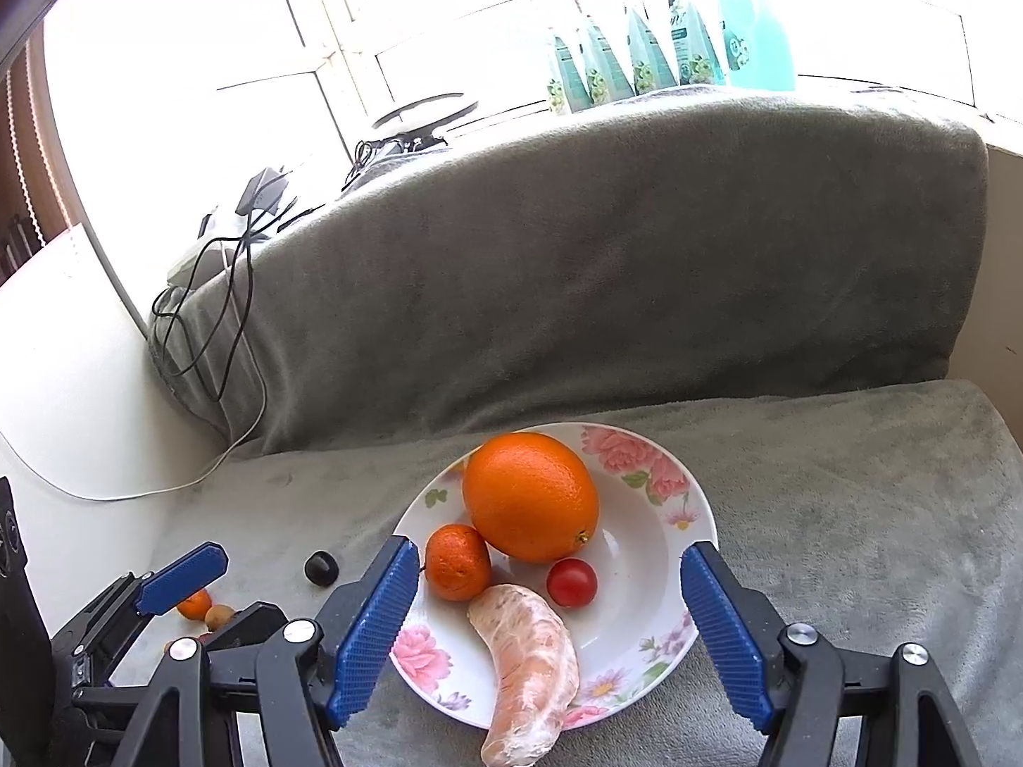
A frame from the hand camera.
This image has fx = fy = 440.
* **Euclidean distance the flowered white plate @ column 699, row 495 to the cherry tomato @ column 572, row 583:** 75mm
* **width across the cherry tomato @ column 572, row 583:** 25mm
* **the peeled pomelo segment @ column 525, row 678 depth from viewpoint:** 147mm
* **lens-to-flowered white plate @ column 699, row 495 distance:** 202mm
* **the mandarin @ column 458, row 562 camera depth:** 205mm
